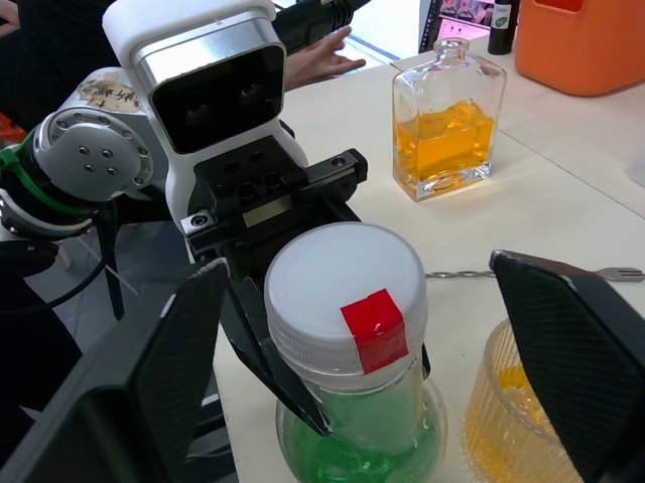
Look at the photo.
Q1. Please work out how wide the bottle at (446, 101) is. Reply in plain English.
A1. The span of the bottle at (446, 101) from edge to edge is 9.7 cm.

